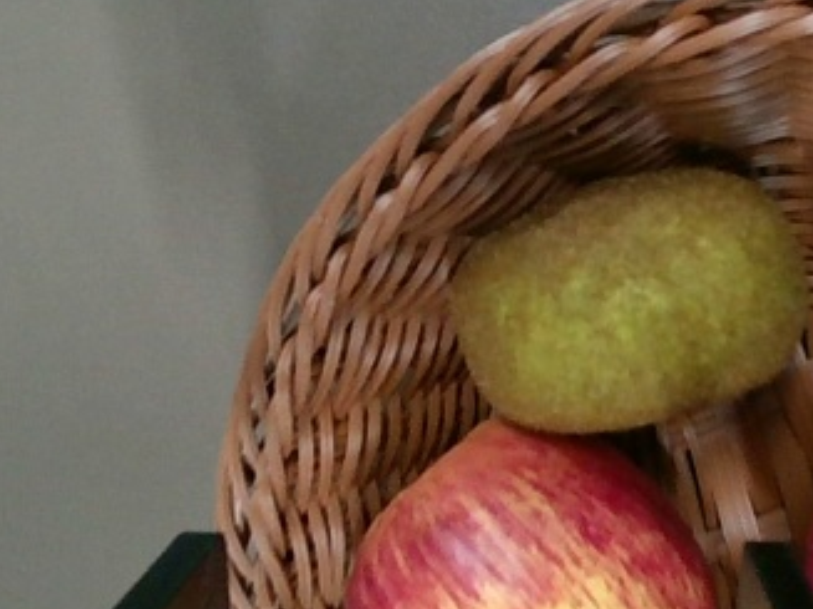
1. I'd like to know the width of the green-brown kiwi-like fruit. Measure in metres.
0.066 meters
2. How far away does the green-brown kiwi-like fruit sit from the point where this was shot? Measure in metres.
0.170 meters
